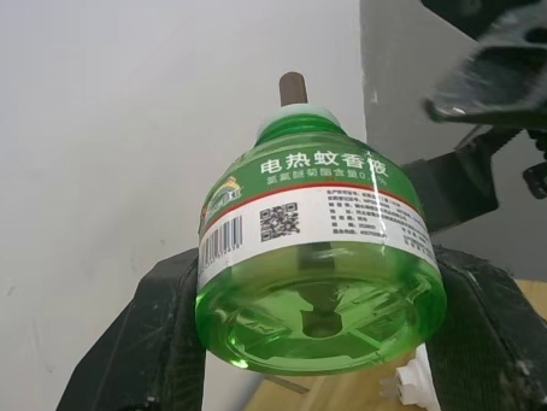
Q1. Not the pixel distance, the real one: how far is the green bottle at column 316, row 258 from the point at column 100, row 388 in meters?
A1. 0.033

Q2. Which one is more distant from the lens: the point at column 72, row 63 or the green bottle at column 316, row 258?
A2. point at column 72, row 63

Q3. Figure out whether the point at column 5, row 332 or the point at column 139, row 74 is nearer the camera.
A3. point at column 5, row 332

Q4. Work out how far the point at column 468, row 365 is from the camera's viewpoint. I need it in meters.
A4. 0.072

